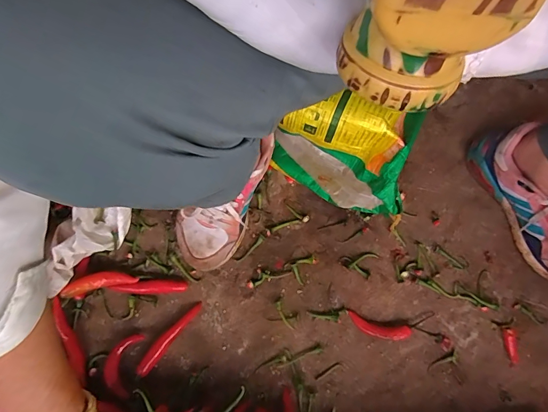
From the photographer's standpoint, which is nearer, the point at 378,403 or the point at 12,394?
the point at 12,394

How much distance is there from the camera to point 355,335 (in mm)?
541

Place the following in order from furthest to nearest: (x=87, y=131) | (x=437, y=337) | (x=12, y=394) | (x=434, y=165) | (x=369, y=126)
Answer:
(x=434, y=165) > (x=437, y=337) > (x=369, y=126) > (x=12, y=394) > (x=87, y=131)

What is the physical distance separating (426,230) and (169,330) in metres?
0.393

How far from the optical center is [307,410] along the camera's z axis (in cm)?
51.0

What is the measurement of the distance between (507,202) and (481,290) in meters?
0.134

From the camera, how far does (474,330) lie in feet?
1.783

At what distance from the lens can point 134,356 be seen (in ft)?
1.705

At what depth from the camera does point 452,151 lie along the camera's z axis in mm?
618

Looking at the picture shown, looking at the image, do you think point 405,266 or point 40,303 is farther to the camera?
point 405,266

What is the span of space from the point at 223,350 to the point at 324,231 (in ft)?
0.717

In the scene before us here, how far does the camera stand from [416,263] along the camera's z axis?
0.567 m

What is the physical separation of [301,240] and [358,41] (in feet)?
1.420

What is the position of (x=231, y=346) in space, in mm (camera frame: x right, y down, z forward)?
(-58, 189, 532)

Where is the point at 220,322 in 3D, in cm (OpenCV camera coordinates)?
(-7.3, 15.9, 54.0)

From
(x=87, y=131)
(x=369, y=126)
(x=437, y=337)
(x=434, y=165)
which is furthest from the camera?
(x=434, y=165)

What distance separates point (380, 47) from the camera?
0.150 m

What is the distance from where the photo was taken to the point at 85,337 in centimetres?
53.2

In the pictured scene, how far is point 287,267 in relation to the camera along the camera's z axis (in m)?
0.564

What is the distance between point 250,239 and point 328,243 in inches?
4.47

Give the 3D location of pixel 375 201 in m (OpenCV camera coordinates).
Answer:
(0.135, -0.005, 0.524)

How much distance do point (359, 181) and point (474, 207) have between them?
20.0cm

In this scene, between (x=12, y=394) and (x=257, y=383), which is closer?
(x=12, y=394)
